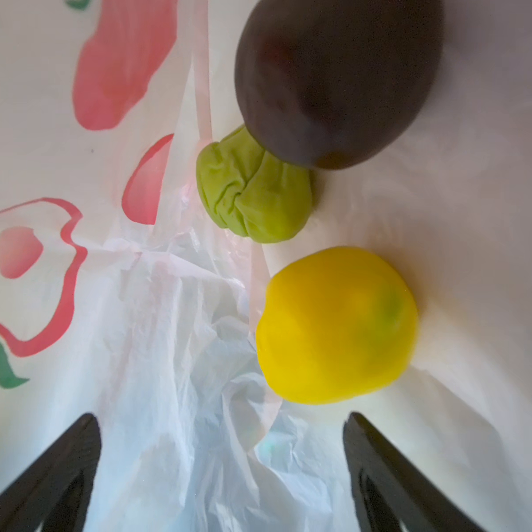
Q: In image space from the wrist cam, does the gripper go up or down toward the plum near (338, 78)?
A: up
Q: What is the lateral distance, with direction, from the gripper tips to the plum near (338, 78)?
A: 3.3 cm to the right
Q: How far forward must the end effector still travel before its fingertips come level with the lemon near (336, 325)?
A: approximately 2.8 cm
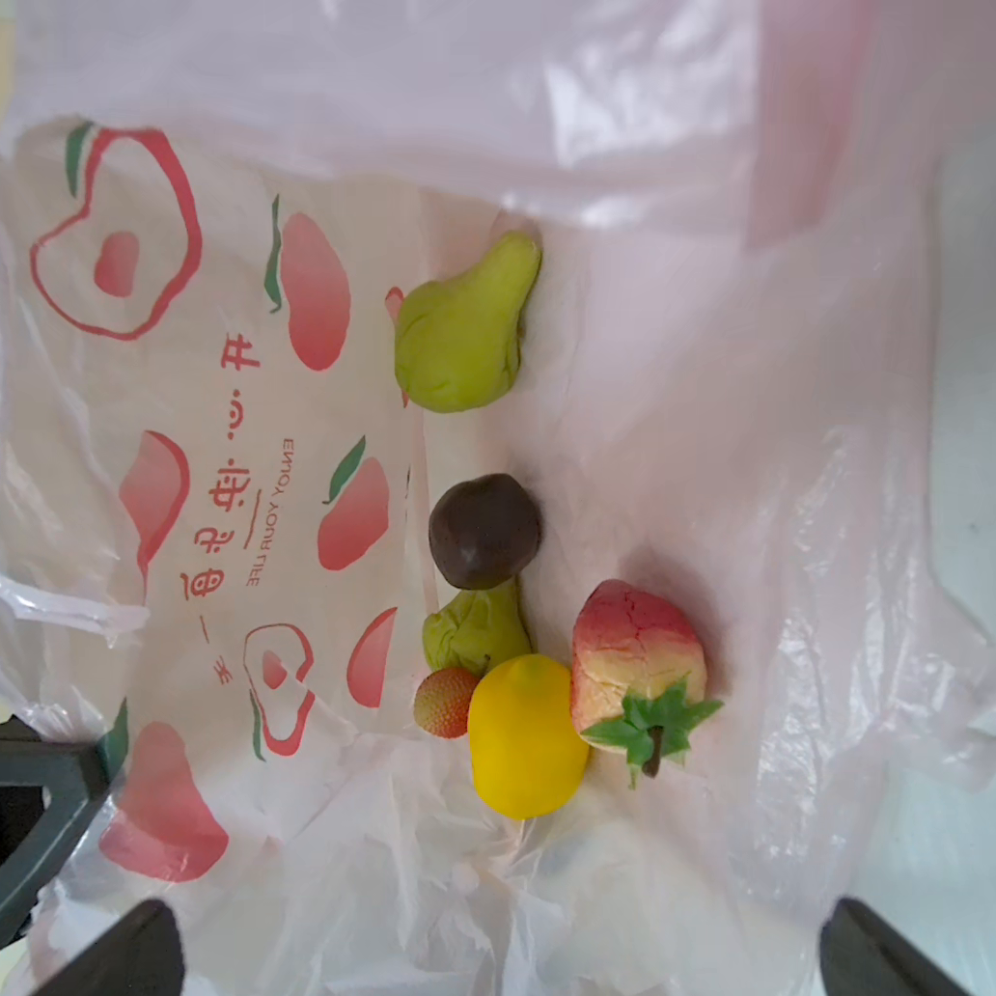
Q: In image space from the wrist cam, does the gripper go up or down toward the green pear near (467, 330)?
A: up
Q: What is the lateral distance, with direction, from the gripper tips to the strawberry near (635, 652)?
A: 4.7 cm to the right
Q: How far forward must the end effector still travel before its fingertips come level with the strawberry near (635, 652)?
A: approximately 12.0 cm
